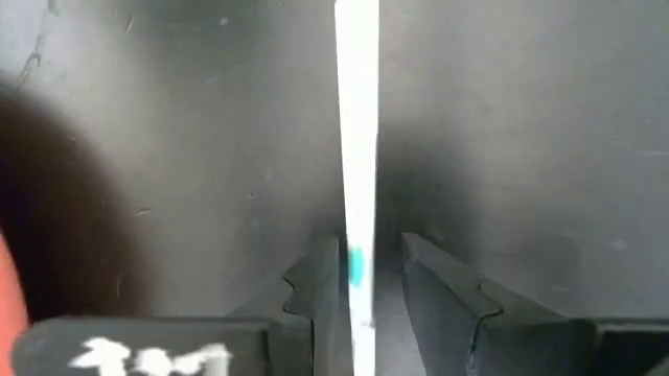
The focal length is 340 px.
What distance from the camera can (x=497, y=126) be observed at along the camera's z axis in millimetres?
116

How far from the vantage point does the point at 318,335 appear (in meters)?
0.064

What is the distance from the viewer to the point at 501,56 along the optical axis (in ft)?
0.375

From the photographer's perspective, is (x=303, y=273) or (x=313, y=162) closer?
(x=303, y=273)

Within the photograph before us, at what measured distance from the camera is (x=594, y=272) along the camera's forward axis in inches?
4.52

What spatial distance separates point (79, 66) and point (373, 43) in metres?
0.115

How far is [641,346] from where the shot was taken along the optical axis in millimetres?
35

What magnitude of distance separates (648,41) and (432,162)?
78mm

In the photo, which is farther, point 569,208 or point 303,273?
point 569,208

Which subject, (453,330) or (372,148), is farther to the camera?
(372,148)

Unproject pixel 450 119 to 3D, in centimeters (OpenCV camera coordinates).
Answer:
(4.0, -2.4, 11.7)

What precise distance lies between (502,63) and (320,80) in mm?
63

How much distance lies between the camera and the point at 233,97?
0.413ft

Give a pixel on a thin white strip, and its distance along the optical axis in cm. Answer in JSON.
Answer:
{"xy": [356, 124], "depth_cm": 12.1}

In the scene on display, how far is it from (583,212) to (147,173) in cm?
15.9

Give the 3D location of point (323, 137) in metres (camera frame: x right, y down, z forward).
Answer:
(-0.004, -0.019, 0.122)

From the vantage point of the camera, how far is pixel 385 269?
122mm

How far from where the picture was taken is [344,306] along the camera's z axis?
4.87 inches
